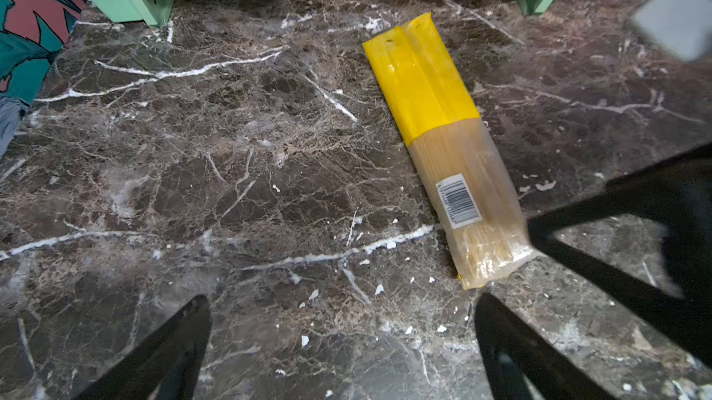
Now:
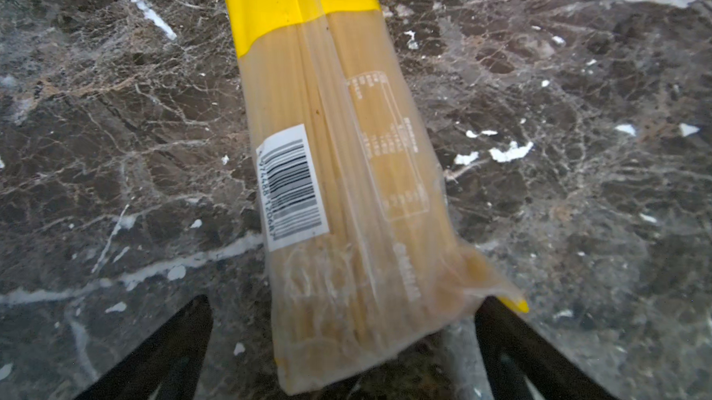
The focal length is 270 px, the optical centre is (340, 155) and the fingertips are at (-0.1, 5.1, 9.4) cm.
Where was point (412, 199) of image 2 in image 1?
[512, 207]
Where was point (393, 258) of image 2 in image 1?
[512, 229]
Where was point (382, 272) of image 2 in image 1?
[508, 234]
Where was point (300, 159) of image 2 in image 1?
[463, 188]
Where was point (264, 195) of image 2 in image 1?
[445, 204]
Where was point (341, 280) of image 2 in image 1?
[491, 238]
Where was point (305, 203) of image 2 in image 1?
[469, 207]
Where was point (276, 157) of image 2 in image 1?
[450, 187]
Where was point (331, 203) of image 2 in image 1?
[481, 207]
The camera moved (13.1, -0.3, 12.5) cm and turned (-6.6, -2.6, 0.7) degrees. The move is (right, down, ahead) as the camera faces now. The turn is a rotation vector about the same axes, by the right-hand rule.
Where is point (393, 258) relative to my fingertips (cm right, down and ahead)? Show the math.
In image 1: (512, 229)
Lens distortion: small
Without the rotation = (512, 229) rotated by (6.6, 2.6, -0.7) degrees = (526, 196)
Parallax in x = 526 - 393 = 133 px
Pixels from centre = 526 - 340 = 186 px
Depth = (focal length · move right - pixels from centre · move ahead) / parallax = (270 · 13.1 - 186 · 12.5) / 133 = (3537 - 2325) / 133 = 1212 / 133 = 9.1 cm
Right of the camera ≈ 1.8 cm
Down from the camera ≈ 3.3 cm
From the fingertips = (right, down, depth) - fingertips = (1.8, 3.3, 9.1) - (-0.1, 5.1, 9.4) = (1.9, -1.8, -0.3) cm
If I closed now, would that point be between the fingertips? maybe
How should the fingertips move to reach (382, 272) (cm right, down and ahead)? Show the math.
In image 1: (508, 234)
Lens distortion: small
Without the rotation = (508, 234) rotated by (6.6, 2.6, -0.7) degrees = (522, 201)
Parallax in x = 522 - 382 = 140 px
Pixels from centre = 522 - 340 = 182 px
Depth = (focal length · move right - pixels from centre · move ahead) / parallax = (270 · 13.1 - 182 · 12.5) / 140 = (3537 - 2275) / 140 = 1262 / 140 = 9.0 cm
Right of the camera ≈ 1.4 cm
Down from the camera ≈ 3.7 cm
From the fingertips = (right, down, depth) - fingertips = (1.4, 3.7, 9.0) - (-0.1, 5.1, 9.4) = (1.5, -1.4, -0.4) cm
If I closed now, would that point be between the fingertips? maybe
